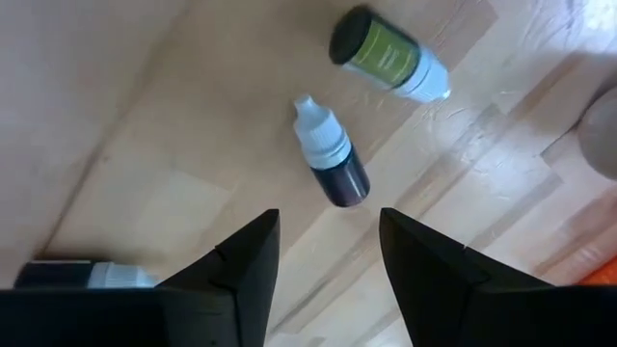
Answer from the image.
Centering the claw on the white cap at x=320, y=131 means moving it 5 mm to the left and 31 mm up.
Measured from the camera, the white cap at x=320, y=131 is 107 mm away.
